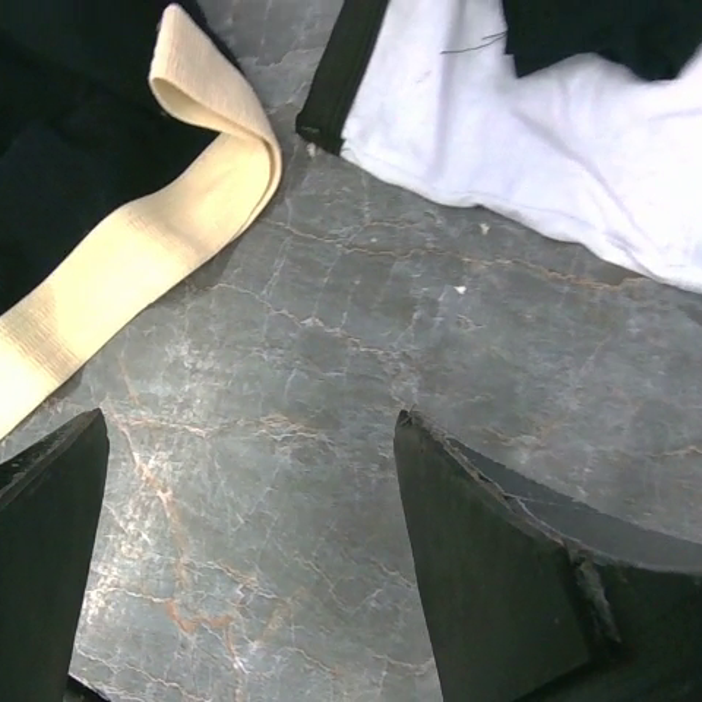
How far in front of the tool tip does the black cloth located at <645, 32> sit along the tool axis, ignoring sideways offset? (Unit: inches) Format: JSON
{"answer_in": 5.3}
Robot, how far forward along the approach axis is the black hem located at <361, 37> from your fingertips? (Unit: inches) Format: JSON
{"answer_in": 6.5}
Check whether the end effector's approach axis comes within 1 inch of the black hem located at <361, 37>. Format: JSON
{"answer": false}
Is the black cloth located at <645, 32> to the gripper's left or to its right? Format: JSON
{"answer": "right"}
